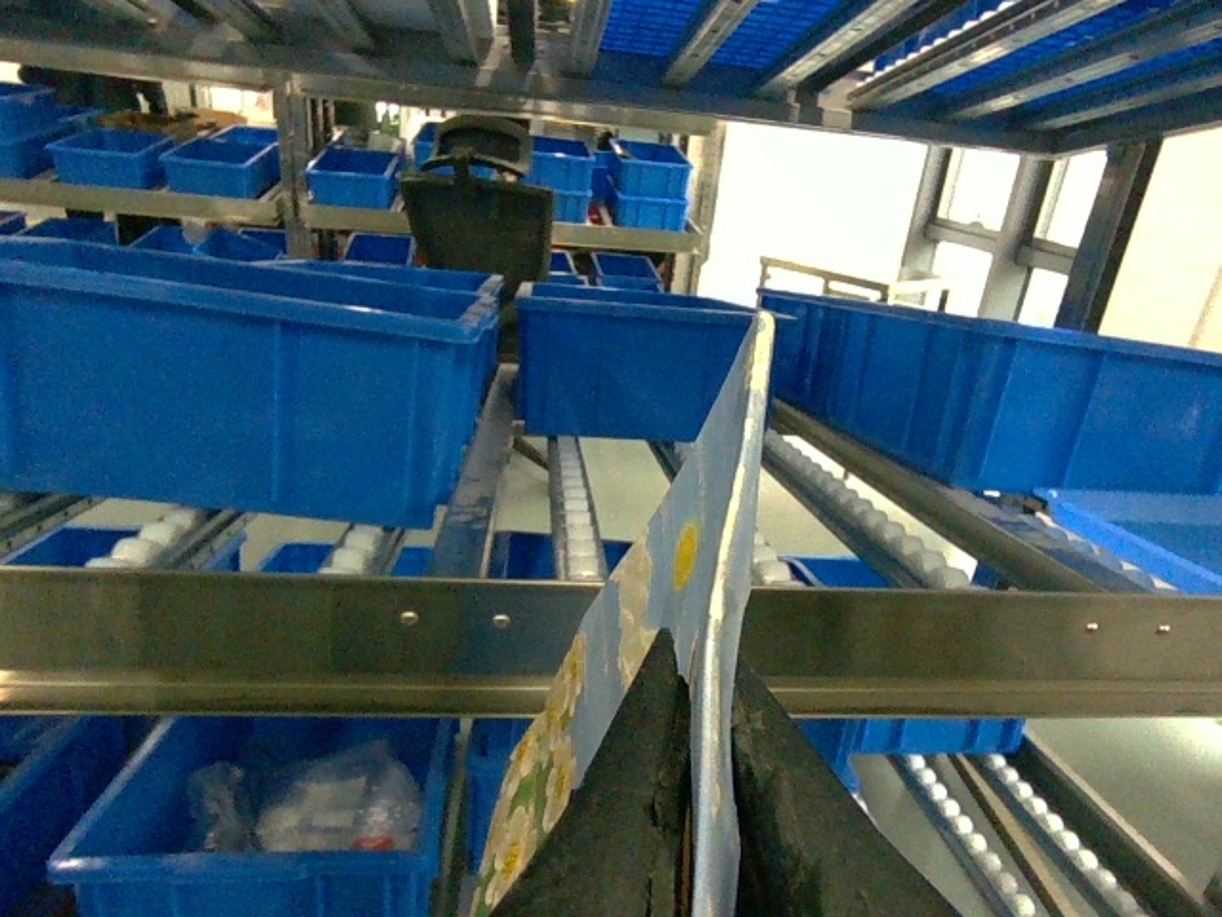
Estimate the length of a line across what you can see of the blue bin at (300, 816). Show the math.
Physical size ≈ 35.9 cm
Opposite edges: (86, 816), (442, 816)
Size in pixels = 442 - 86 = 356 px
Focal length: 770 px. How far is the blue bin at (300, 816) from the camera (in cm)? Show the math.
Distance from the camera = focal length × physical size / size in pixels = 770 × 35.9 / 356 = 77.6 cm
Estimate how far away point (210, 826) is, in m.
0.951
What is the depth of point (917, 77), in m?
1.036
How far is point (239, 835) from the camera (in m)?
0.950
